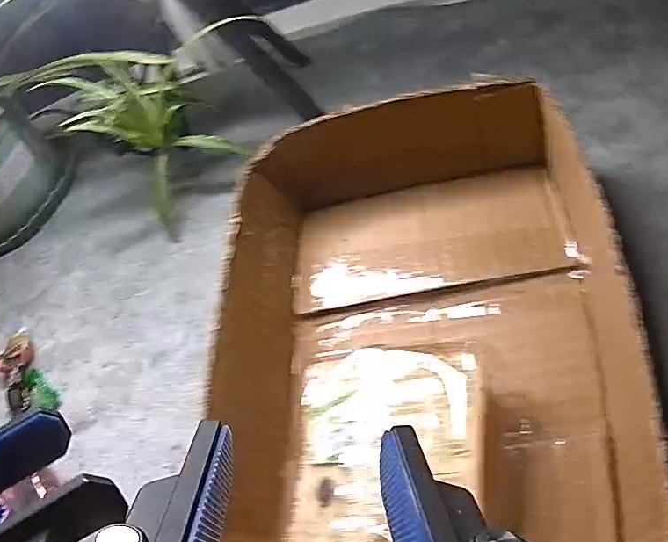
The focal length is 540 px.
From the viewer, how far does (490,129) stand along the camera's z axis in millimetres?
287

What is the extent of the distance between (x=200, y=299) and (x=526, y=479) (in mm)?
227

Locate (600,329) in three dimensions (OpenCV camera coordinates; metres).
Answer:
(0.122, 0.025, 0.225)

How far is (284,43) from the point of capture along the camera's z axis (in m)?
0.43

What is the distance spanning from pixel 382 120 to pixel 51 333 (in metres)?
0.29

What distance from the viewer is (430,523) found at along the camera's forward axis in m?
0.08

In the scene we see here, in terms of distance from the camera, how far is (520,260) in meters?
0.27

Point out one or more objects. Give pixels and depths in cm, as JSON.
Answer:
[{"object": "package", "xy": [375, 415], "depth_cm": 21.4}]

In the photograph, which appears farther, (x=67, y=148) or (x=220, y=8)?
(x=67, y=148)

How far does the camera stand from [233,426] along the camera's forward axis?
0.23 metres

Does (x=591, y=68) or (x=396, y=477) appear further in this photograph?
(x=591, y=68)

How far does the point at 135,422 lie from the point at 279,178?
0.564ft

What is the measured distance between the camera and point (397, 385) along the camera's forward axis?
21.9 centimetres

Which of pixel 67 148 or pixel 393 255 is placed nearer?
pixel 393 255

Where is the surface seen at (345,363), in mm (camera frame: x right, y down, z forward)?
(5, 40, 235)

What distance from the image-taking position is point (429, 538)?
0.258ft

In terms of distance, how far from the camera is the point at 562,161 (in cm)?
25.6

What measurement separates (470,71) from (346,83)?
100 mm
